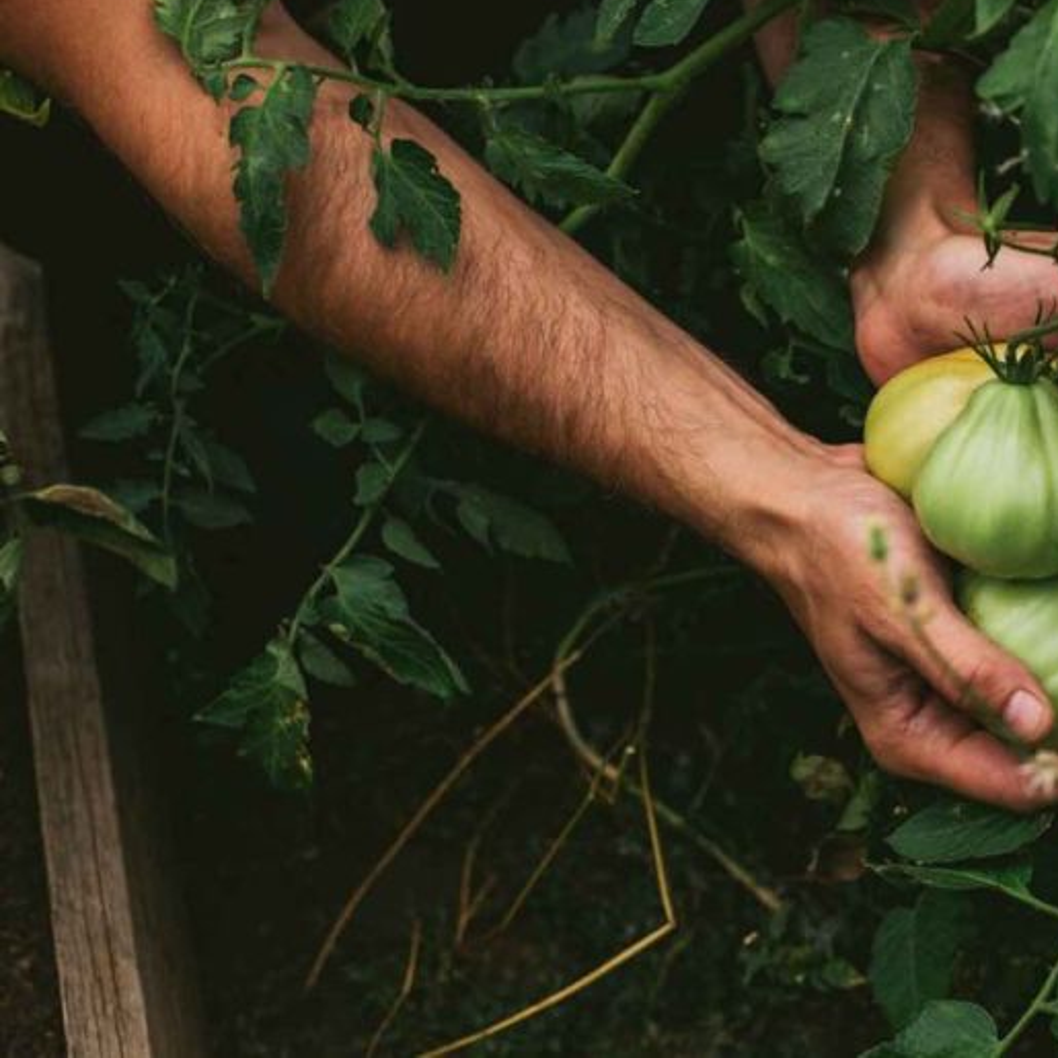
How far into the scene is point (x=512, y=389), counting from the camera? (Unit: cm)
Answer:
129.7 cm
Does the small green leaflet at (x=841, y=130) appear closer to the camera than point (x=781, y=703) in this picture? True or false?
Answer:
True
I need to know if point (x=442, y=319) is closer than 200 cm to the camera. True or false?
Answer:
True
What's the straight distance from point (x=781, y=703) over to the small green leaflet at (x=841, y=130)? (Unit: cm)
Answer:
41.3 cm
